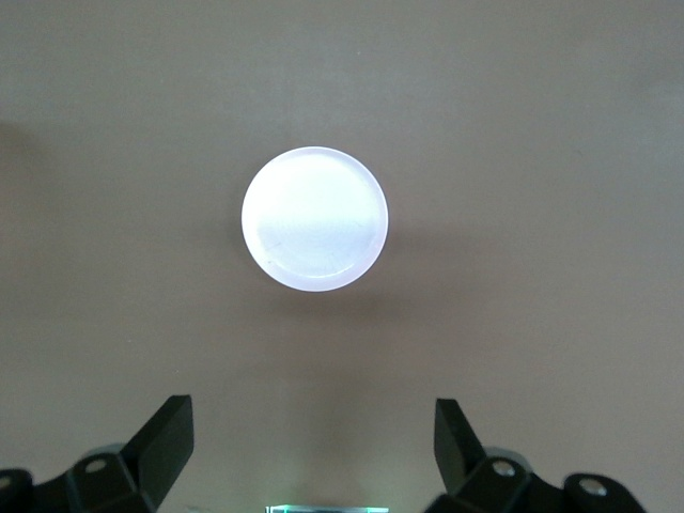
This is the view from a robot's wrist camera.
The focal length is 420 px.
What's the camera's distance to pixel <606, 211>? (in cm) The depth is 54.7 centimetres.
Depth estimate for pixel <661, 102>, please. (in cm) Looks like 51.5 centimetres.
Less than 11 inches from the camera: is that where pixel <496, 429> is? No.
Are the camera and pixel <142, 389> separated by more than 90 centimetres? No.
